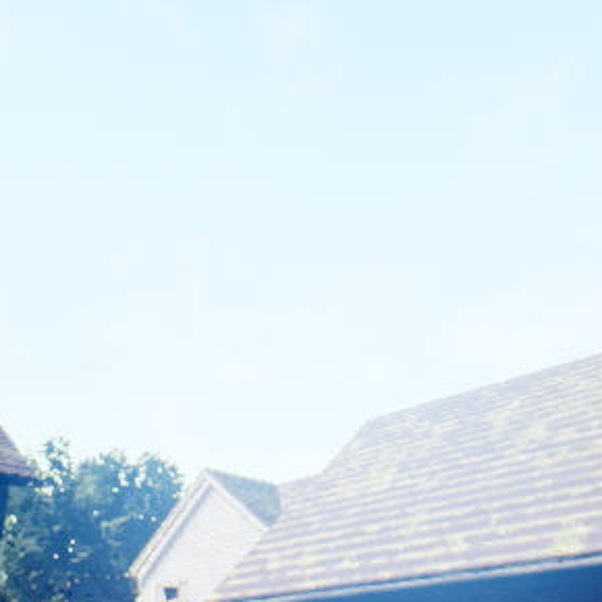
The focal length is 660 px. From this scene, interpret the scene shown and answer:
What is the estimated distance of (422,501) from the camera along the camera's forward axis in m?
10.8

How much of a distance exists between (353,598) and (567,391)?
19.4ft

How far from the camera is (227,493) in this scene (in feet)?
106

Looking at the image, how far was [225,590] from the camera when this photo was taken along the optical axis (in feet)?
36.2

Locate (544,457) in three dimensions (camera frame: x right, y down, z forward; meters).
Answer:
(3.91, 2.53, 10.21)

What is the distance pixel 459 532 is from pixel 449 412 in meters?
5.41

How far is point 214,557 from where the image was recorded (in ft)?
105

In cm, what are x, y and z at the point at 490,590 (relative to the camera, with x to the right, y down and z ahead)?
(248, 377, 825)

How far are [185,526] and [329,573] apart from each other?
26.0 m

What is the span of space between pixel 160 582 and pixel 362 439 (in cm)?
2292

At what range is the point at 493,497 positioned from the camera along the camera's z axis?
9762 mm

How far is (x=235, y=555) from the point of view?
3108cm

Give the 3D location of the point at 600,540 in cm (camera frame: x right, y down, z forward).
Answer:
(357, 286, 750)

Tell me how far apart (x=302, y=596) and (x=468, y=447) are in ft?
14.1

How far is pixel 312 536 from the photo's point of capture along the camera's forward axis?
1148 cm

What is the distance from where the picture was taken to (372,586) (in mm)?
8881

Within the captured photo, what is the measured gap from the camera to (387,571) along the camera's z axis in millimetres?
9121
